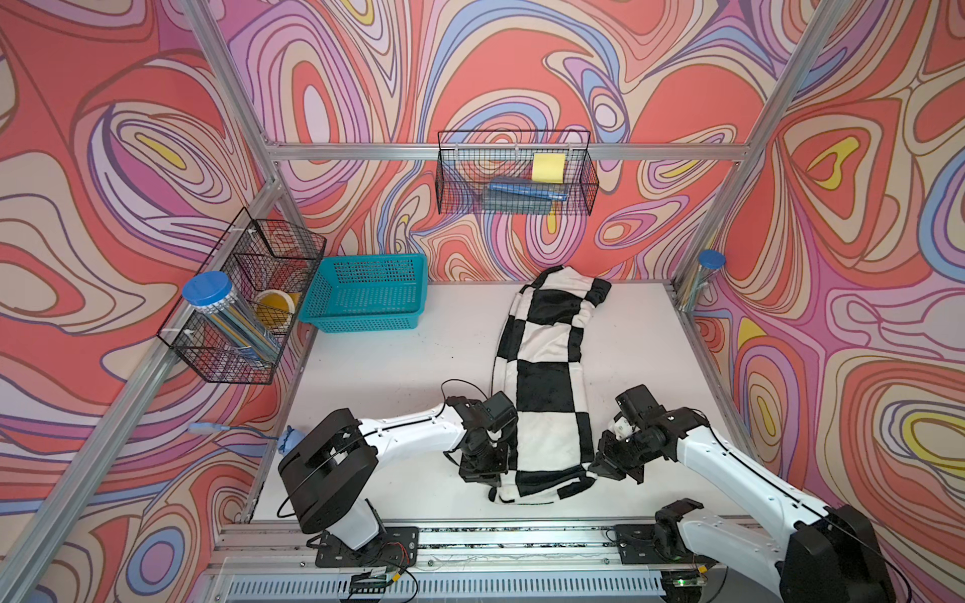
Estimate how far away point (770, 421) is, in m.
0.870
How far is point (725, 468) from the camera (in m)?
0.514
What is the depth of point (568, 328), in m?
1.085
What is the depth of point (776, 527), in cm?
44.6
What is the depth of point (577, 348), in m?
1.052
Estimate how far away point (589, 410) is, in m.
0.938
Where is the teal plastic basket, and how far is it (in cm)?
(394, 296), 119.4 cm
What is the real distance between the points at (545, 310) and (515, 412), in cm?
46.2
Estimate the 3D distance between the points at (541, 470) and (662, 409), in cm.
31.0
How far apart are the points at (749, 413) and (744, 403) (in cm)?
2.9
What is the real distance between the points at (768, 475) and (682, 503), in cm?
24.6
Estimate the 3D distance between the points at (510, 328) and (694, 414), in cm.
56.9
